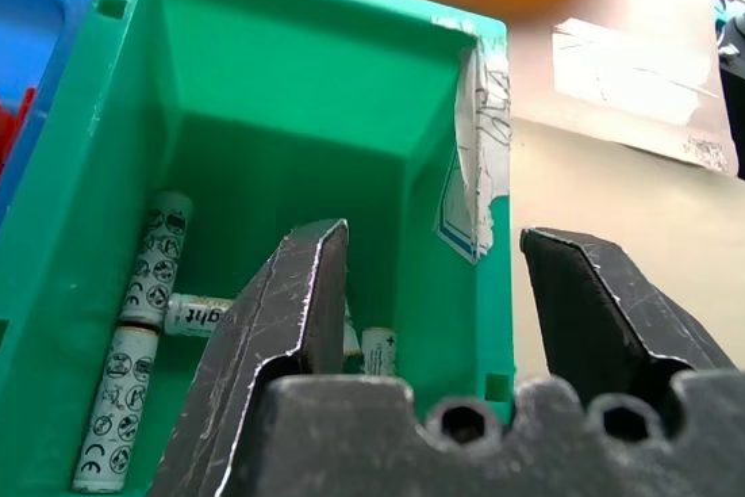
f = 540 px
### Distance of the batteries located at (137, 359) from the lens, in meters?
Its depth is about 0.157 meters.

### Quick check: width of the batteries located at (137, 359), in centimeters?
Just about 1.3 centimeters.

